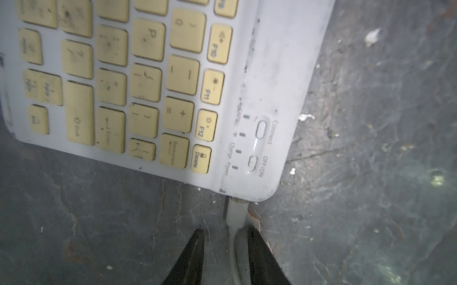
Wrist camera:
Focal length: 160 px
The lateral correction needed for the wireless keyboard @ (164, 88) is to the left.
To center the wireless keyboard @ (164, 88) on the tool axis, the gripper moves 29 mm to the left and 76 mm up.
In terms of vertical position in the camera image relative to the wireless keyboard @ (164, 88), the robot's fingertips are further down.
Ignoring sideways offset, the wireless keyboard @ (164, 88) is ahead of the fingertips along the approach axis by 15 mm.
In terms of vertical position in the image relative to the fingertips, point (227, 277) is further down.
